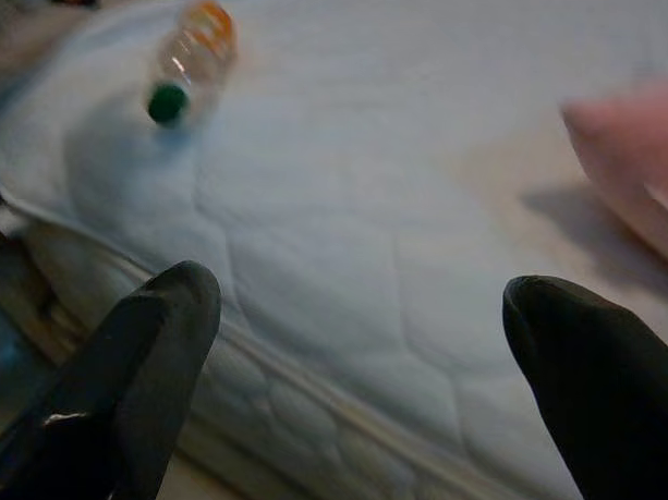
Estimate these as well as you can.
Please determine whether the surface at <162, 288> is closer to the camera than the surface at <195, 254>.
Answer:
Yep
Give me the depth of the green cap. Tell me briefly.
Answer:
Looks like 36.3 centimeters.
